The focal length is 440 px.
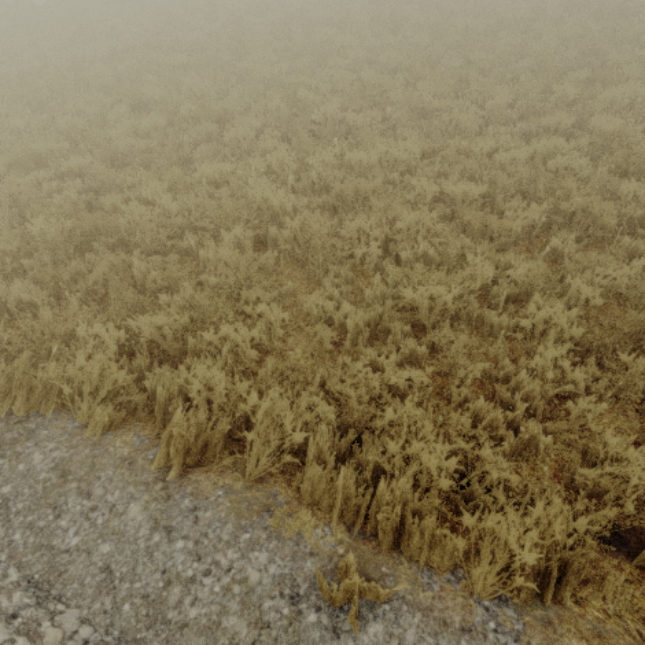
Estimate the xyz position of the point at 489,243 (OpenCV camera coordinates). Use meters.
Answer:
(2.23, -1.05, 5.80)

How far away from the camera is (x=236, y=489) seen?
11.2ft

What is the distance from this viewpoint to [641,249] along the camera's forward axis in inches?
215

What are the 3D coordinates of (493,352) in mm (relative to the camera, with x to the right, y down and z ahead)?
(1820, 315, 4607)

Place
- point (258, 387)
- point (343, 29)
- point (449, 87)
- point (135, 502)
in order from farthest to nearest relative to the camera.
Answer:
point (343, 29)
point (449, 87)
point (258, 387)
point (135, 502)

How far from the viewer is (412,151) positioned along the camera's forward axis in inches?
313

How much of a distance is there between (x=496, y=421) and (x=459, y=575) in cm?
132

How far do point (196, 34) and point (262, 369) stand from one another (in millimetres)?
15014

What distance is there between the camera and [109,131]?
898 cm

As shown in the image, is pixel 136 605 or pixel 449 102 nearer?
pixel 136 605

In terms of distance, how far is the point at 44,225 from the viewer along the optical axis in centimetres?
597

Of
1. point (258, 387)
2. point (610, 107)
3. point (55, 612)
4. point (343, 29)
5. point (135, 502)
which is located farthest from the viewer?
point (343, 29)

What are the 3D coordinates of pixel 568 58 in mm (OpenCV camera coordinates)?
(6691, -7152, 11730)

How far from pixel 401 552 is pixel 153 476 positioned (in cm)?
192

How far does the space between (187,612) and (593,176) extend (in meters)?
7.89

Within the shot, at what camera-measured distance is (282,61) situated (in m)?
11.4

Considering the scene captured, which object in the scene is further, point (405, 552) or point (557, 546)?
point (405, 552)

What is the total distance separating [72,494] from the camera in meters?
3.27

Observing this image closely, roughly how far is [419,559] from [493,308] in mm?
3101

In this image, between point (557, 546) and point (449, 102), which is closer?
point (557, 546)

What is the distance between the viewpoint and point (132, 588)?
279cm

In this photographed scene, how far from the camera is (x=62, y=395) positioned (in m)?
3.88

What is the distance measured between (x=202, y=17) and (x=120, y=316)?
16.8 meters
